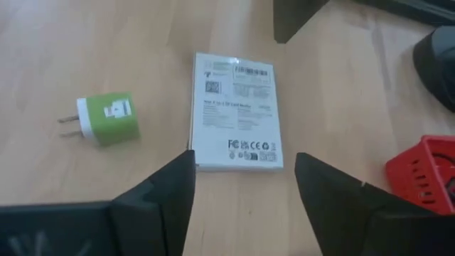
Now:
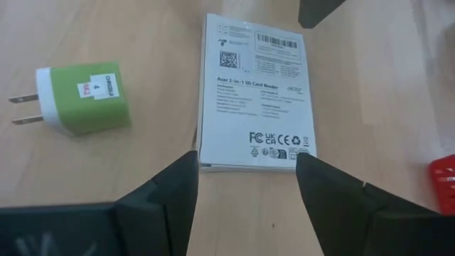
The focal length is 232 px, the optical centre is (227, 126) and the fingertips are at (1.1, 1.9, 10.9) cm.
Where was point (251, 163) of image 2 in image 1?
[229, 163]
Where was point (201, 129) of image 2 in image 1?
[191, 139]
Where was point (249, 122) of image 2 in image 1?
[228, 133]
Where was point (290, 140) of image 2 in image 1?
[260, 146]
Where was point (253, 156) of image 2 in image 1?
[231, 158]
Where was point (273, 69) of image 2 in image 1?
[247, 92]
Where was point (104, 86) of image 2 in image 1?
[121, 108]
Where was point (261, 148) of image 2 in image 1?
[237, 152]
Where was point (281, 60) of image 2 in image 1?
[254, 85]
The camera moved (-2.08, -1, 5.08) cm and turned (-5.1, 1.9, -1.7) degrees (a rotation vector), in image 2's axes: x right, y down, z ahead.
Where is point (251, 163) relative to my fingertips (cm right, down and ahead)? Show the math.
In image 1: (229, 163)
Lens distortion: small
Without the rotation = (229, 163) rotated by (5.1, -1.9, 1.7) degrees = (221, 142)
Shift in x = 221 - 251 = -30 px
Pixels from centre = 221 - 227 = -6 px
Depth = (focal length * move right - pixels from centre * move ahead) / shift = (232 * (-2.08) - (-6) * 5.08) / (-30) = (-482.56 - (-30.48)) / (-30) = -452.08 / (-30) = 15.1 cm
Right of the camera = (x - centre x) * depth / focal length = (251 - 227) * 15.1 / 232 = 1.6 cm
Down from the camera = (y - centre y) * depth / focal length = (163 - 126) * 15.1 / 232 = 2.4 cm
Offset = (right, down, depth) - fingertips = (1.6, 2.4, 15.1) - (1.1, 1.9, 10.9) = (0.5, 0.5, 4.2) cm
Between the fingers? no
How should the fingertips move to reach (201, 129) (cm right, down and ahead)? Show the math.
In image 1: (191, 139)
Lens distortion: small
Without the rotation = (191, 139) rotated by (5.1, -1.9, 1.7) degrees = (183, 117)
Shift in x = 183 - 201 = -18 px
Pixels from centre = 183 - 227 = -44 px
Depth = (focal length * move right - pixels from centre * move ahead) / shift = (232 * (-2.08) - (-44) * 5.08) / (-18) = (-482.56 - (-223.52)) / (-18) = -259.04 / (-18) = 14.4 cm
Right of the camera = (x - centre x) * depth / focal length = (201 - 227) * 14.4 / 232 = -1.6 cm
Down from the camera = (y - centre y) * depth / focal length = (129 - 126) * 14.4 / 232 = 0.2 cm
Offset = (right, down, depth) - fingertips = (-1.6, 0.2, 14.4) - (1.1, 1.9, 10.9) = (-2.7, -1.7, 3.5) cm
Between the fingers? no
